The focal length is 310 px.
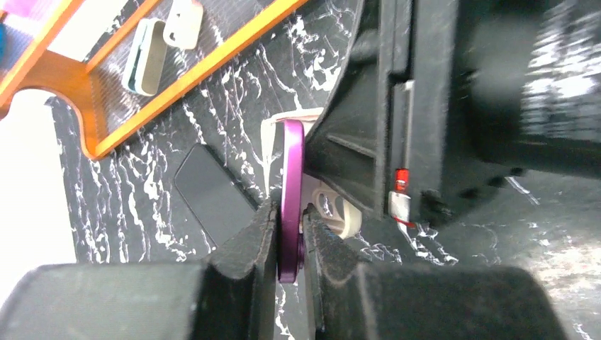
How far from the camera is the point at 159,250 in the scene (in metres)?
0.44

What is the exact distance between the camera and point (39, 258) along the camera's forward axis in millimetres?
549

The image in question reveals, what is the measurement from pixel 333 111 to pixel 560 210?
193 mm

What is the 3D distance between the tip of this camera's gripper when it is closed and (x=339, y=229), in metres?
0.04

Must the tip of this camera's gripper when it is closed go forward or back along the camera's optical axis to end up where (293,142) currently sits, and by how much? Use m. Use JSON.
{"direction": "back", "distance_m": 0.030}

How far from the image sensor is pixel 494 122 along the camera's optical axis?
0.267 feet

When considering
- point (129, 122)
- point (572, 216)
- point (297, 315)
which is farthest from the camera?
point (129, 122)

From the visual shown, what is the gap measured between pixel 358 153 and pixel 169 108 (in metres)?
0.39

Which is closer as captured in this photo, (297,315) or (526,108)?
(526,108)

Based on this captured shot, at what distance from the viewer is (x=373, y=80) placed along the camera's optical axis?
0.12m

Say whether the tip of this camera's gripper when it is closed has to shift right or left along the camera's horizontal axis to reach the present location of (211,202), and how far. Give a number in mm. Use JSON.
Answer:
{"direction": "left", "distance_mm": 100}

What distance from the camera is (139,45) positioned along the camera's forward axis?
0.42m

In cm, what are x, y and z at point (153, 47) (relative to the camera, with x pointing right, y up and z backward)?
(-19.4, 17.3, -41.7)

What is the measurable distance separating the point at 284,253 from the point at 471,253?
0.637 ft

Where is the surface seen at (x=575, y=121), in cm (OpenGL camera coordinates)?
(6.2, 1.1, -6.7)

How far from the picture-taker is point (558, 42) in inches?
2.64

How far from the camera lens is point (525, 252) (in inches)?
8.79

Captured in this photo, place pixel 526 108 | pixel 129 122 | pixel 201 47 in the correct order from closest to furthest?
pixel 526 108, pixel 201 47, pixel 129 122

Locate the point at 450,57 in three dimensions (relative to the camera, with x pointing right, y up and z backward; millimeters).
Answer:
(39, 29, -77)

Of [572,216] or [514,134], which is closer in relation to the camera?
[514,134]

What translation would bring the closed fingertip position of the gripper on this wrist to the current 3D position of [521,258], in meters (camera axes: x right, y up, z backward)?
(0.171, -0.046, -0.075)

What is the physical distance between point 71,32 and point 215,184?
1.571 ft

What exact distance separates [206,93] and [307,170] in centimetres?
29.6

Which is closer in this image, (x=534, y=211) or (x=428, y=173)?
(x=428, y=173)

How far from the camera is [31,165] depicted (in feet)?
2.03

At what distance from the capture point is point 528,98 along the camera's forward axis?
7.3cm

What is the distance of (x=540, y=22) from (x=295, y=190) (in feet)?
0.28
